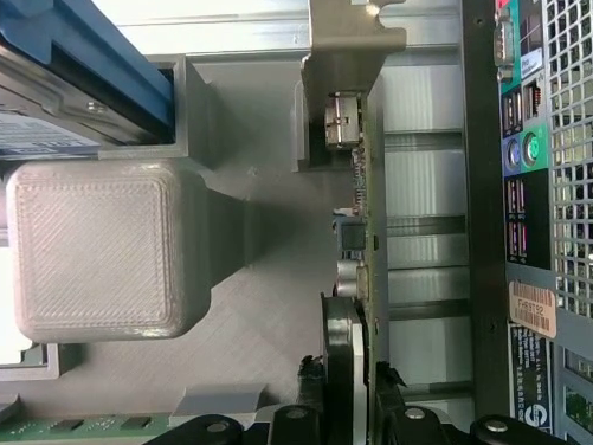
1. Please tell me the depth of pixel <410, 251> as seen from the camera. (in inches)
In camera coordinates, pixel <410, 251> has a depth of 8.5 inches.
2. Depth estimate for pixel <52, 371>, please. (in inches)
Pixel <52, 371> lies at roughly 7.9 inches from the camera.
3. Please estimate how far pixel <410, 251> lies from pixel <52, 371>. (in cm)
Measured in 3D, the distance from pixel <410, 251> to pixel <52, 371> is 16.5 centimetres.
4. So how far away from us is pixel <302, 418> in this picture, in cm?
The range from the camera to pixel <302, 418> is 10.3 centimetres.
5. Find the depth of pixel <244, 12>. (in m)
From the lens, pixel <244, 12> is about 0.219 metres away.
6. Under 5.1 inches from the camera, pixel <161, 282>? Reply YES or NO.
YES.
